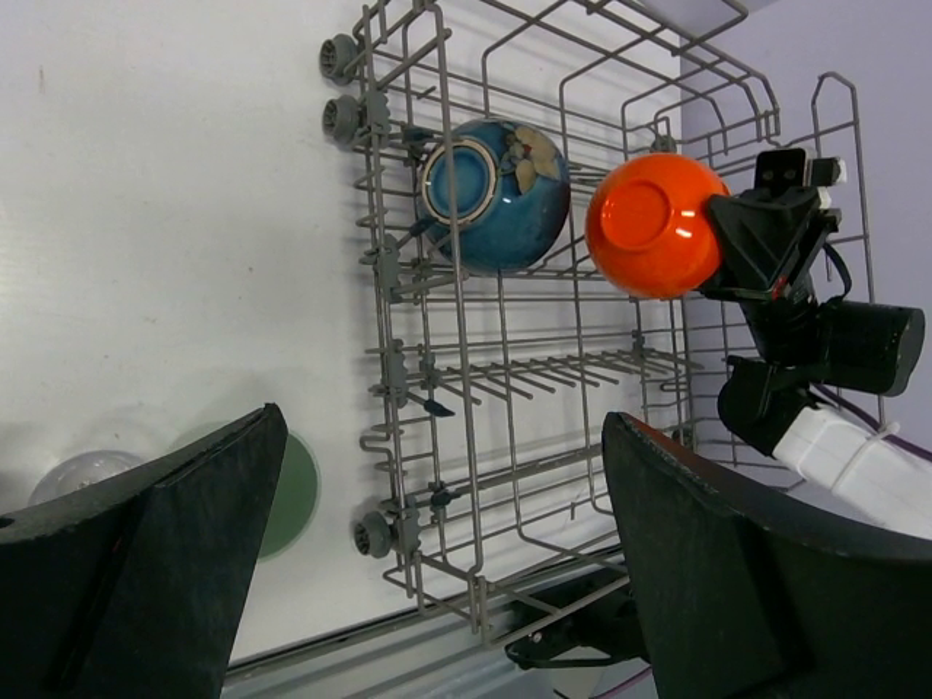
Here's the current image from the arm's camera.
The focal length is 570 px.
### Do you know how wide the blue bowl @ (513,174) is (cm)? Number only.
11.3

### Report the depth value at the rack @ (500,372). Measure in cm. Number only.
55.4

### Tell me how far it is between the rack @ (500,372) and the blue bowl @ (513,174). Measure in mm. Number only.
215

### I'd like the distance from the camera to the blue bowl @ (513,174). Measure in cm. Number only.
39.3

